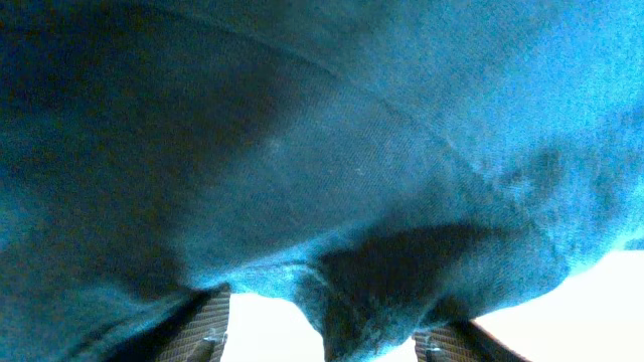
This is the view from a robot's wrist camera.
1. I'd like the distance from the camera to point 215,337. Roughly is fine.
The camera is 84 millimeters from point 215,337.
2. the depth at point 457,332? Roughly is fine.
That's 65 millimeters.
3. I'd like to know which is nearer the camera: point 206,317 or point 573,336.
Should be point 206,317.
